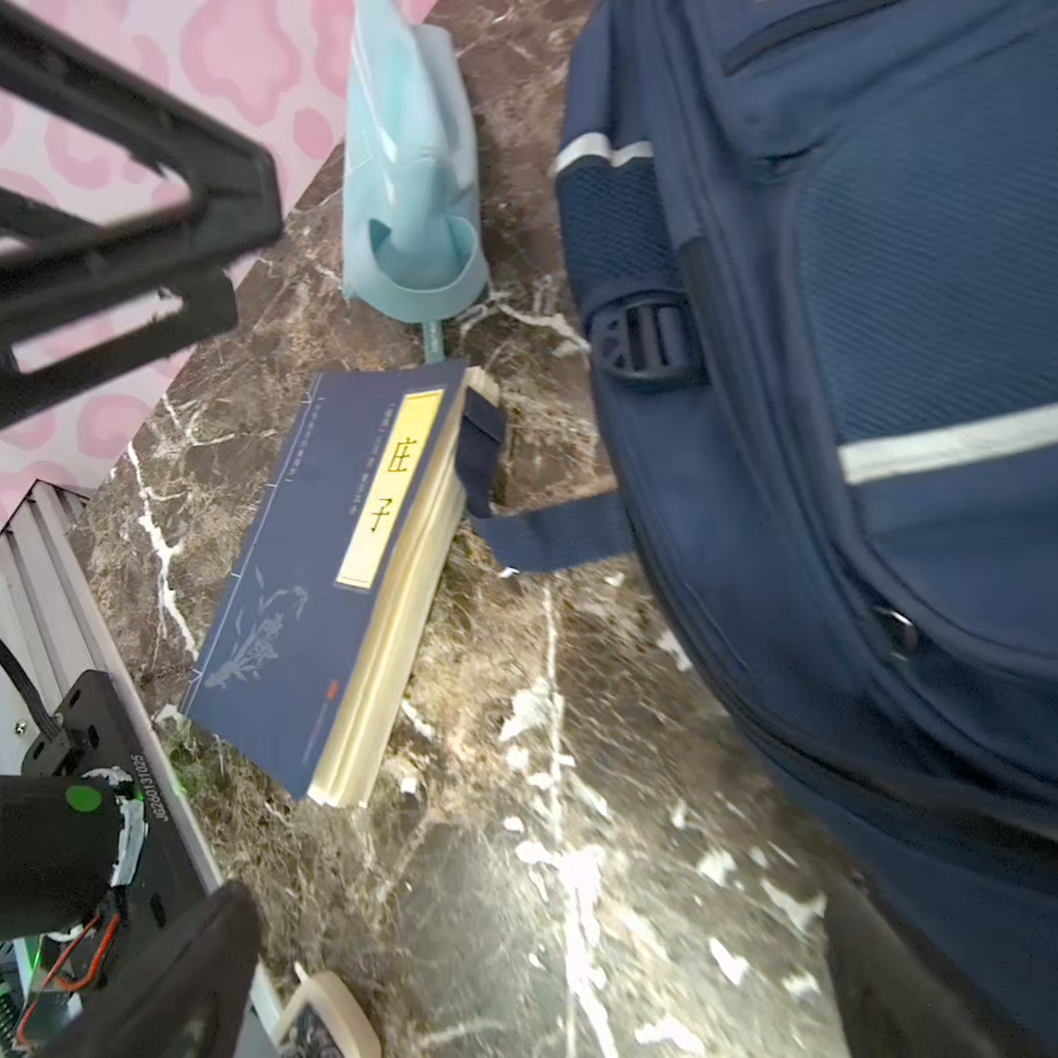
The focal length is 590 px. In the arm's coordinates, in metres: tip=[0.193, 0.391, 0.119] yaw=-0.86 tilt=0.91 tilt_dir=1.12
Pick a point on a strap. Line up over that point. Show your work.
Strap: at (555, 538)
Spot straight below the gripper: (693, 810)
Error right in the picture ≈ -0.044 m
Error up in the picture ≈ 0.092 m
Picture right, in the arm's axes = (cos(yaw), sin(yaw)) = (cos(-0.86), sin(-0.86)) = (0.652, -0.758)
Picture up, in the arm's axes = (-sin(yaw), cos(yaw)) = (0.758, 0.652)
Move = error right * picture right + error up * picture up = -0.044 * (0.652, -0.758) + 0.092 * (0.758, 0.652) = (0.041, 0.093) m
New position = tip + move = (0.193, 0.391) + (0.041, 0.093) = (0.234, 0.484) m
Distance to move = sqrt(0.041^2 + 0.093^2) = 0.102 m
Lined up already (within 0.02 m)? 0.102 >= 0.02, so no
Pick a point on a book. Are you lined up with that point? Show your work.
Book: at (309, 648)
Spot straight below the gripper: (693, 810)
Error right in the picture ≈ -0.157 m
Error up in the picture ≈ 0.058 m
Picture right, in the arm's axes = (cos(yaw), sin(yaw)) = (cos(-0.86), sin(-0.86)) = (0.652, -0.758)
Picture up, in the arm's axes = (-sin(yaw), cos(yaw)) = (0.758, 0.652)
Move = error right * picture right + error up * picture up = -0.157 * (0.652, -0.758) + 0.058 * (0.758, 0.652) = (-0.058, 0.157) m
New position = tip + move = (0.193, 0.391) + (-0.058, 0.157) = (0.135, 0.548) m
Distance to move = sqrt((-0.058)^2 + 0.157^2) = 0.167 m
Lined up (within 0.02 m)? 0.167 >= 0.02, so no
